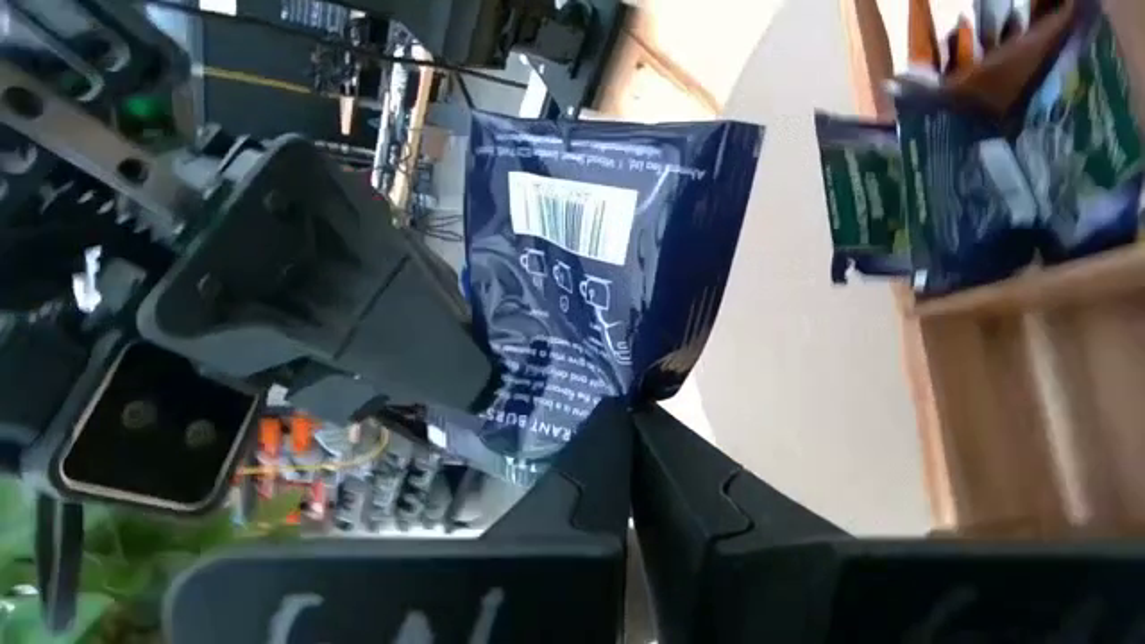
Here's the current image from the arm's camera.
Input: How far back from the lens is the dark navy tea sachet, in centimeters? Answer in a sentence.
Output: The dark navy tea sachet appears at a camera distance of 9.9 cm.
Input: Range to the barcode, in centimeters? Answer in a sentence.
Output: The depth at the barcode is 10.0 cm.
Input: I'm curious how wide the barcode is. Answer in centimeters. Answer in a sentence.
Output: The barcode measures 1.1 cm across.
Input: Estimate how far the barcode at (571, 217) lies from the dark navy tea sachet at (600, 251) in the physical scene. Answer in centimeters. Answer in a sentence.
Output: As the crow flies, the dark navy tea sachet to the barcode is 0.8 cm.
